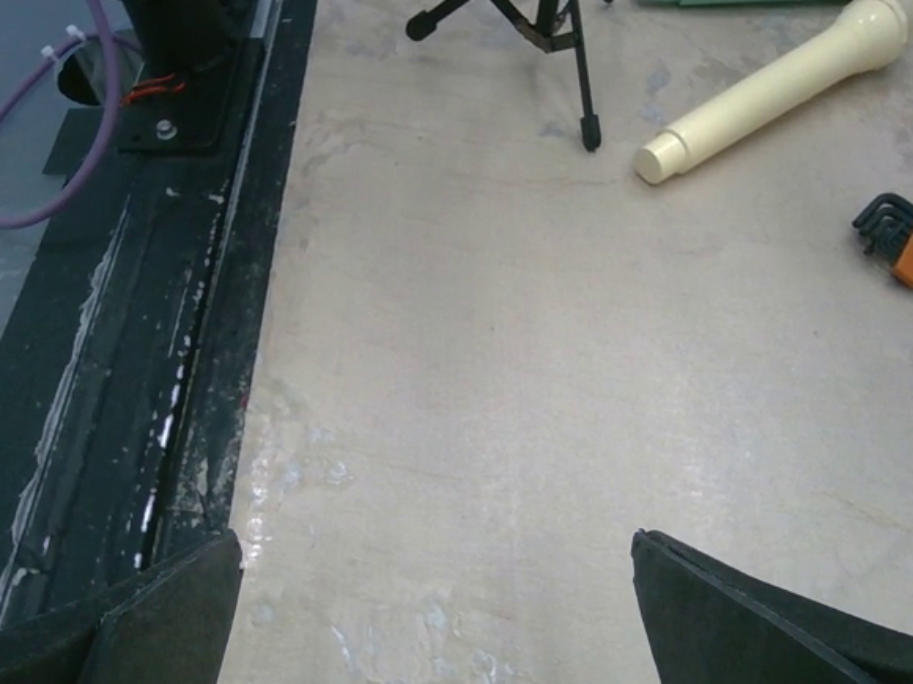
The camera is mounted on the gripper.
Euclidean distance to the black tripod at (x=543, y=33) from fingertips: 17 in
